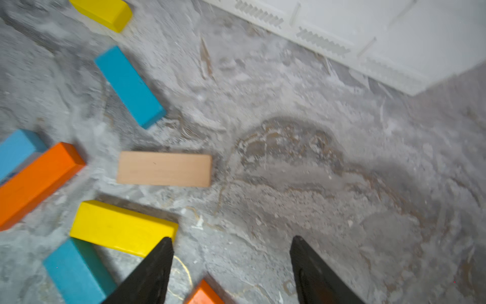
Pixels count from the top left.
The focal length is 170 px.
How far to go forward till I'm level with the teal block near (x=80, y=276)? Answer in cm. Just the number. 2.3
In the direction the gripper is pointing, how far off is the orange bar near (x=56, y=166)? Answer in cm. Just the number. 7.7
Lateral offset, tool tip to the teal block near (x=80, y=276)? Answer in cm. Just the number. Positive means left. 13.5
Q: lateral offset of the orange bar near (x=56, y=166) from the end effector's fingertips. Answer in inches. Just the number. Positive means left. 6.8
